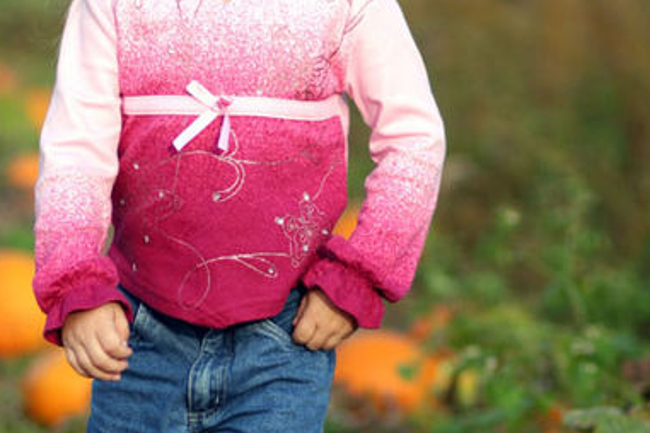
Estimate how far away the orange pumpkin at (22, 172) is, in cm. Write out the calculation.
Edges: (23, 153), (23, 192)
True size ≈ 16.1 cm
Size in the image = 192 − 153 = 39 px
Focal length ≈ 3090 px
Distance from the camera = focal length × true size / size in the image = 3090 × 16.1 / 39 = 1275.6 cm
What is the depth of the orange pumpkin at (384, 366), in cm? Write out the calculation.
Edges: (334, 373), (446, 372)
True size ≈ 32.6 cm
Size in the image = √((446 − 334)² + (373 − 372)²) = 112 px
Distance from the camera = focal length × true size / size in the image = 3090 × 32.6 / 112 = 899.4 cm
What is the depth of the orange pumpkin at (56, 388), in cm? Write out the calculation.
Edges: (56, 349), (56, 427)
True size ≈ 22.6 cm
Size in the image = 427 − 349 = 78 px
Distance from the camera = focal length × true size / size in the image = 3090 × 22.6 / 78 = 895.3 cm
